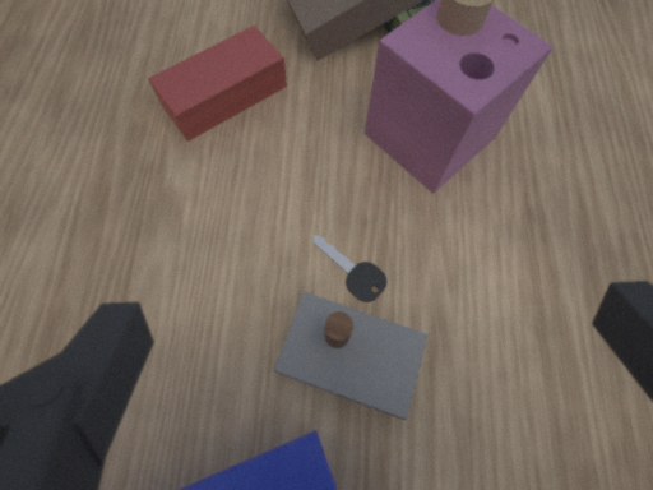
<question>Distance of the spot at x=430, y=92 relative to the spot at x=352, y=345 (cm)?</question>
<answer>14 centimetres</answer>
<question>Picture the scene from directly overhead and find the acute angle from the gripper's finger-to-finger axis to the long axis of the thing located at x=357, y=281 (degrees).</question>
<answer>46 deg</answer>
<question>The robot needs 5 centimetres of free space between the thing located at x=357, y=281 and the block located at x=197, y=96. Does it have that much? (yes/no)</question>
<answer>Yes</answer>
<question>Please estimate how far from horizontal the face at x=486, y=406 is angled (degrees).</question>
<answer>0 deg</answer>
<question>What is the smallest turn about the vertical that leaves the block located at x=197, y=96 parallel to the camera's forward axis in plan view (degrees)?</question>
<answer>51 deg</answer>
